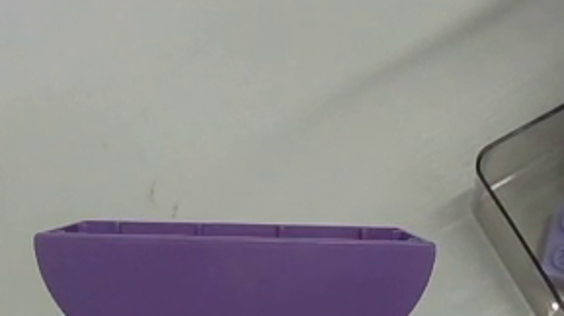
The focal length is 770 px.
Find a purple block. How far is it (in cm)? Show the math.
Position in the image: (190, 289)
Edges: (48, 285), (421, 294)
Size in pixels = sqrt((421 - 48)**2 + (294 - 285)**2) = 373 px
Physical size ~ 5.8 cm
Distance from the camera = focal length * physical size / size in pixels = 770 * 5.8 / 373 = 12.0 cm
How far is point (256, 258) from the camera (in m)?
0.118
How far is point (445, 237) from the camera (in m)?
0.352
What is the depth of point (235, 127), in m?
0.386
